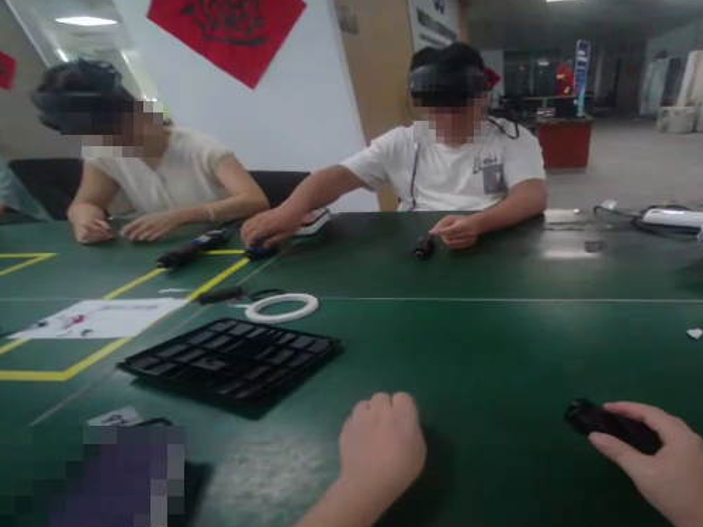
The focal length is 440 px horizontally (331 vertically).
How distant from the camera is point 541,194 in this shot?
105.7 centimetres

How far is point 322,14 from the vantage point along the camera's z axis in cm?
274.8

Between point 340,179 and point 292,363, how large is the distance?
818 millimetres

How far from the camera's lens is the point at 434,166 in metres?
1.281

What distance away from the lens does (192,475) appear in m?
0.435

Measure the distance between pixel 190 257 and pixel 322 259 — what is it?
0.303 meters

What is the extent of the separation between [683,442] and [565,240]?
73.8 centimetres

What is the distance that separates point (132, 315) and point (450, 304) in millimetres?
552

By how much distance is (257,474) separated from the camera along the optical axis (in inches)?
16.16

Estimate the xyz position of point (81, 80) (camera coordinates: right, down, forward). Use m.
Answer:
(-0.600, -0.559, 1.331)

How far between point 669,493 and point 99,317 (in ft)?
3.020

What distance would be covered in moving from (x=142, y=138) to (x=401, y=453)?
133.1 cm

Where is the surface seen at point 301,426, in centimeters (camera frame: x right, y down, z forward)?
(-5.1, 23.1, 47.2)

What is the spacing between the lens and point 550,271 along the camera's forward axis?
77.8 centimetres

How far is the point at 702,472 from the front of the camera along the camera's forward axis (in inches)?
9.25

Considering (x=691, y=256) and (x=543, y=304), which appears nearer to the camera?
(x=543, y=304)

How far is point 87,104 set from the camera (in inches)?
53.72

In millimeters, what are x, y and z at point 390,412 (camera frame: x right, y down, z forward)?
(35, 183, 390)

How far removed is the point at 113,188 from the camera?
1657 millimetres
